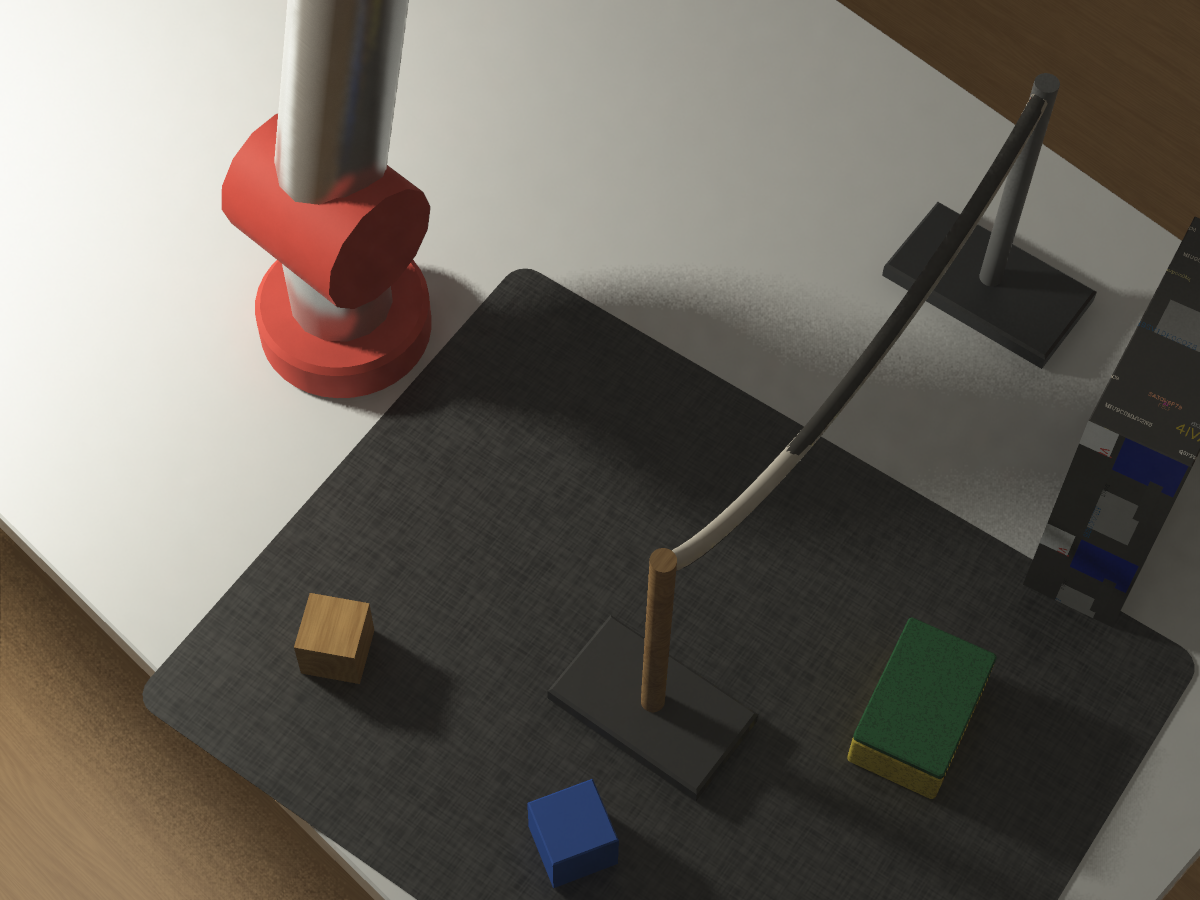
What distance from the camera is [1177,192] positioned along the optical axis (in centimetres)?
229.4

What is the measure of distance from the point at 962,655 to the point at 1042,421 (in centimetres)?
20.7

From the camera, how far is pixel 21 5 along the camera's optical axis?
1566 millimetres

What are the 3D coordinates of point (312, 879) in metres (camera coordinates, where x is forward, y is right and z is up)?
(1.889, -0.258, -0.386)

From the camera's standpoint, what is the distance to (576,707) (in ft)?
4.15

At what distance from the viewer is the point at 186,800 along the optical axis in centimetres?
192.7

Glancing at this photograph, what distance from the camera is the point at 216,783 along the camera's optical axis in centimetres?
193.5

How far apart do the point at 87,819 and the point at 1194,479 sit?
3.488 feet

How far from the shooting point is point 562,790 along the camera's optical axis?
121.0 centimetres

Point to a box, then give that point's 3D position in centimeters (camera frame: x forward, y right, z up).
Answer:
[1130, 454], at (115.9, 29.2, -0.2)

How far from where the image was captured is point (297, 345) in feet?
4.50

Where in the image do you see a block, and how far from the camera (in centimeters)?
[334,638], 126.1 centimeters

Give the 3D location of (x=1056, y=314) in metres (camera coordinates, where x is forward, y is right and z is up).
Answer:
(1.413, 0.306, 0.091)

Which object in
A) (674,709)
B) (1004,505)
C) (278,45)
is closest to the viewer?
(674,709)

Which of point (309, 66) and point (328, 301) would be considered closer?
point (309, 66)

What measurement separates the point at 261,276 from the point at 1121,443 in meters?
0.60

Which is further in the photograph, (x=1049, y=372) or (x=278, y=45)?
(x=278, y=45)

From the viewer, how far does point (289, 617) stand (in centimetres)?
130.9

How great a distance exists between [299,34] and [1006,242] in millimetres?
489
